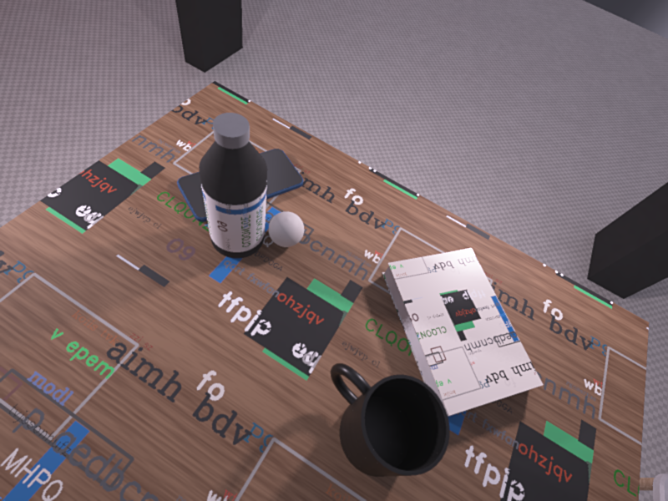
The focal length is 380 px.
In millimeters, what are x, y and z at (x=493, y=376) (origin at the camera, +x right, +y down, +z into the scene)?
(171, 134, 402)

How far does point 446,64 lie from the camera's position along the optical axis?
253.8 centimetres

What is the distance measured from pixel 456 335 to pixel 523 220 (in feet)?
5.656

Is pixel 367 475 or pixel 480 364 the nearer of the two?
pixel 367 475

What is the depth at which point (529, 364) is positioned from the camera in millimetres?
416

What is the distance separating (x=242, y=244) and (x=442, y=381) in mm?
259

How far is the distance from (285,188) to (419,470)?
358 mm

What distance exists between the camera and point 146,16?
2.208 metres

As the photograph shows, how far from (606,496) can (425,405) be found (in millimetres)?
232

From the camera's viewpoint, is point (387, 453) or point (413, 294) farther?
point (413, 294)

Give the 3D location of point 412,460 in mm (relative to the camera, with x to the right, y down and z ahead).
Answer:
(71, 189, 338)

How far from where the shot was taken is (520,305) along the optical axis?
19.16 inches

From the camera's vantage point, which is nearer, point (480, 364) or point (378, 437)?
point (378, 437)

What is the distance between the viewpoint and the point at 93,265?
1.346 feet

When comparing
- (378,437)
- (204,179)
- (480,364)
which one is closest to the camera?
(204,179)

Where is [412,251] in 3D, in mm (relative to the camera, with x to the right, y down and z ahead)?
(105, 2, 499)

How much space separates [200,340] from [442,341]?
25.8cm

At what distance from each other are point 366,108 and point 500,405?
1.988 metres

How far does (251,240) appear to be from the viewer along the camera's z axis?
424 millimetres

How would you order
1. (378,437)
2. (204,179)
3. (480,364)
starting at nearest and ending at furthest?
(204,179) → (378,437) → (480,364)

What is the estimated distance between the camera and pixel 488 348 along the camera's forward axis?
417mm

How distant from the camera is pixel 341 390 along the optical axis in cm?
36.5

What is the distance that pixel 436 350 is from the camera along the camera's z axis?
0.405 metres
